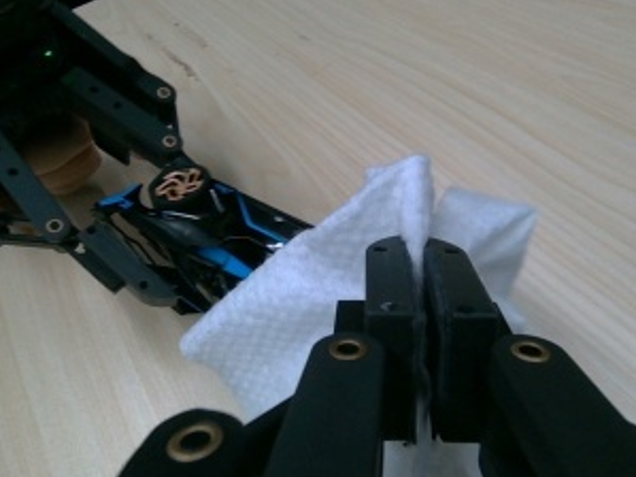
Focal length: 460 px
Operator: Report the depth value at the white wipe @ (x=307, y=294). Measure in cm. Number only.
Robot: 11.8
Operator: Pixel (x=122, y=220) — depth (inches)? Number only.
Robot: 7.1
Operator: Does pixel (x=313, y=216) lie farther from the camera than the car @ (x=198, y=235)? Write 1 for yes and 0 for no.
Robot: 1
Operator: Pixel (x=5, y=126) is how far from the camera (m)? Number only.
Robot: 0.186
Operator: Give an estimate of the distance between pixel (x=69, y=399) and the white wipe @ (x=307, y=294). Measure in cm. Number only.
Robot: 13.9
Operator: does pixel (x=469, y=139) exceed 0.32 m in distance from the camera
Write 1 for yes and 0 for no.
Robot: 0
